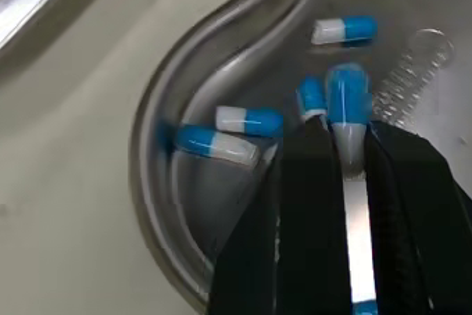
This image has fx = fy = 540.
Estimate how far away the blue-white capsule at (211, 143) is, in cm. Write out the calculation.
Physical span: about 2.3 cm
Edge pixels: (177, 135), (257, 154)
Span in pixels = sqrt((257 - 177)^2 + (154 - 135)^2) = 82 px
Depth = focal length * physical span / span in pixels = 540 * 2.3 / 82 = 15.1 cm
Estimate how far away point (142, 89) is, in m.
0.17
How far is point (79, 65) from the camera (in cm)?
16.8
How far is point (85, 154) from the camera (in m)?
0.16
